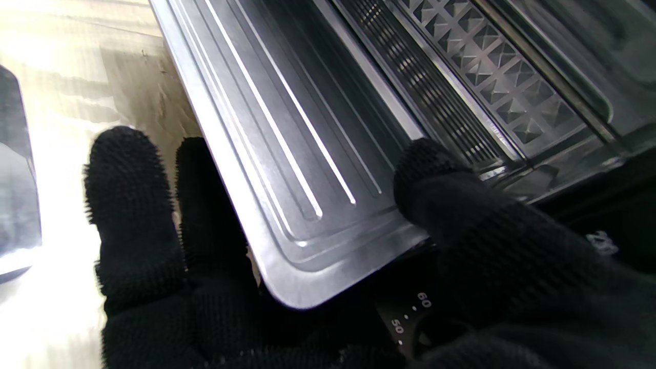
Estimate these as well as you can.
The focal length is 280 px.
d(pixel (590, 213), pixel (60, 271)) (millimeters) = 183
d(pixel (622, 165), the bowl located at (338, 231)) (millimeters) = bowl not visible
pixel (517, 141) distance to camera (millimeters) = 220
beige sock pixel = no beige sock visible
